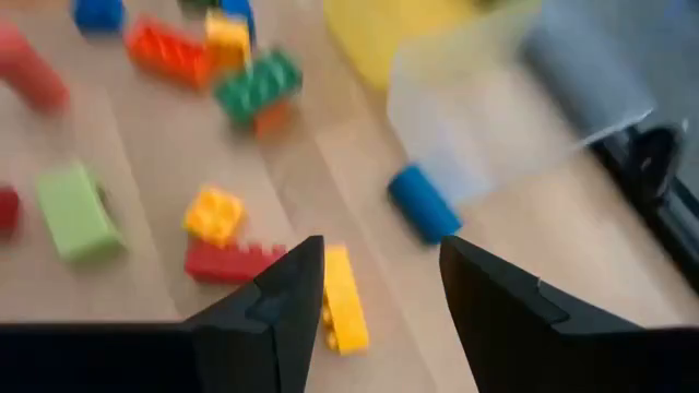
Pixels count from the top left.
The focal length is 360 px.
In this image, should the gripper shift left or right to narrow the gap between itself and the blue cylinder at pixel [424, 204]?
Right.
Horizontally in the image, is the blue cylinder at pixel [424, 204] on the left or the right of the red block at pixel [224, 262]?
Right.
